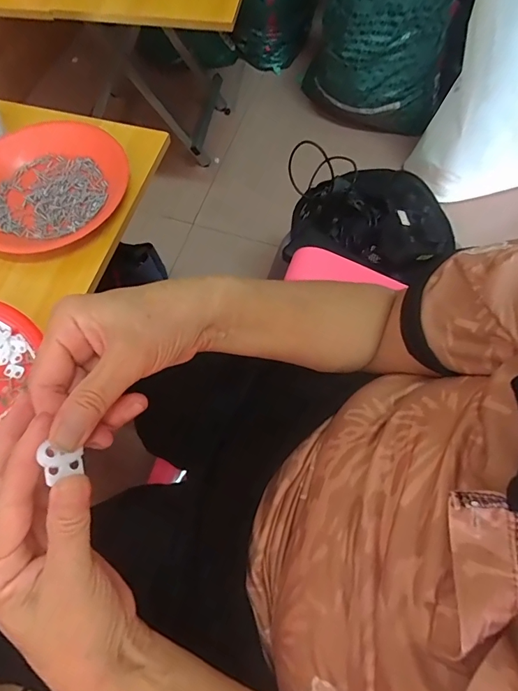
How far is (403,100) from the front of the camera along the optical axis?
3.329 feet

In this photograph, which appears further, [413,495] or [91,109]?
[91,109]

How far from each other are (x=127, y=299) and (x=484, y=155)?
101.2 cm

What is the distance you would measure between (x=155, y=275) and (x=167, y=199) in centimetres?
33.5

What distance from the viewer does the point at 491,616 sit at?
211 millimetres

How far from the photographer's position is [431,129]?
0.973 m

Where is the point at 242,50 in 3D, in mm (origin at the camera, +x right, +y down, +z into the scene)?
(-54, -878, 1193)

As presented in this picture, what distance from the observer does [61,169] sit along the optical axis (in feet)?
1.620

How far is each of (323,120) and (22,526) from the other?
1202mm

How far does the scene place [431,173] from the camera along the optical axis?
0.993 meters

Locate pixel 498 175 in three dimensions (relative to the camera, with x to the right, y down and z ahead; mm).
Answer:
(532, -391, 986)

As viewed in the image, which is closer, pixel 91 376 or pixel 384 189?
pixel 91 376

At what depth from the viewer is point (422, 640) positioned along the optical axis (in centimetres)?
23.2

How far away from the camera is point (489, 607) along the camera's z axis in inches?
8.35

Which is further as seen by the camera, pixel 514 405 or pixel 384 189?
pixel 384 189

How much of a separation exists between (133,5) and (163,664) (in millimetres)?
1495

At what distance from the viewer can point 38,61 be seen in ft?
3.414

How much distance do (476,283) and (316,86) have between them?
0.999 meters

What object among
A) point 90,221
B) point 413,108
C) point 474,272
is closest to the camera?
point 474,272

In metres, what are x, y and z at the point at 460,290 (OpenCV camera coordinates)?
(0.134, -0.040, 0.301)

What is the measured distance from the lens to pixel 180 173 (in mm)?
1134

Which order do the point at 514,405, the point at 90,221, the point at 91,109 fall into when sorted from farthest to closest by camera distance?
the point at 91,109
the point at 90,221
the point at 514,405

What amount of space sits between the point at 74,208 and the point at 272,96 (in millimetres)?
881
